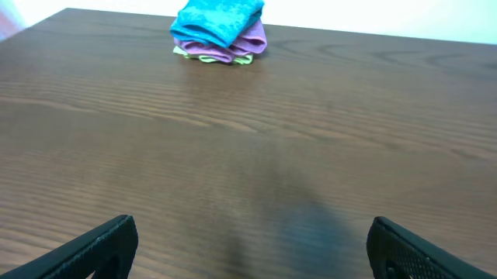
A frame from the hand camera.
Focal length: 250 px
Alignment to the cloth at (211, 22), two components please: lateral and vertical. [centimetres]
left: 5.9, then up: 6.5
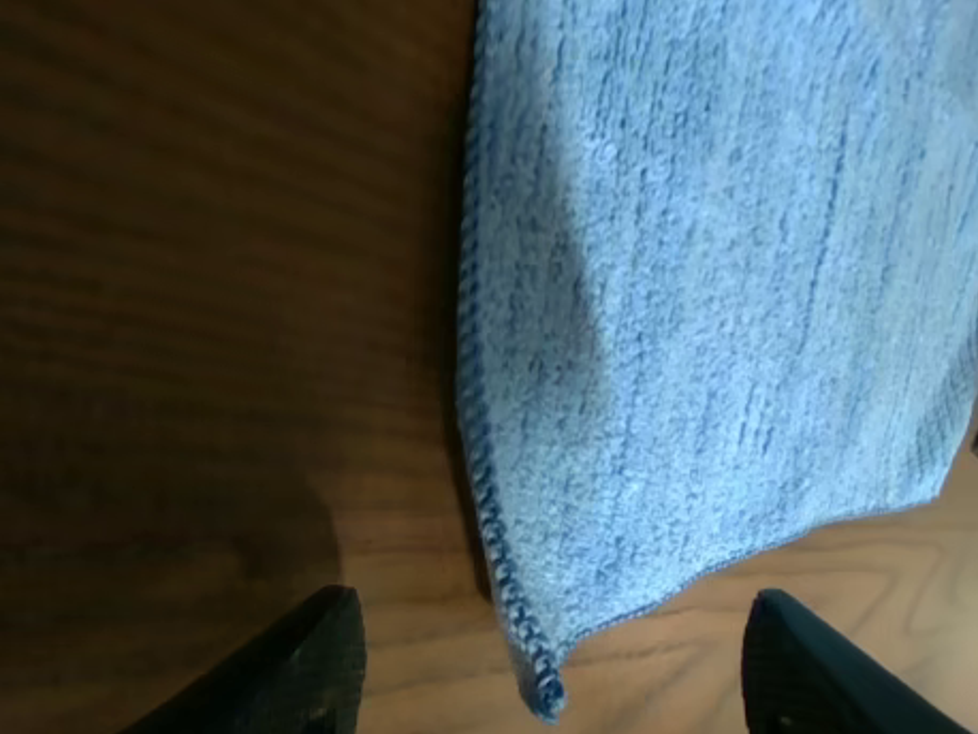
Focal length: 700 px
Alignment to the cloth at (744, 148), two components please: lateral and vertical. [centimetres]
right: 4.4, then up: 5.0
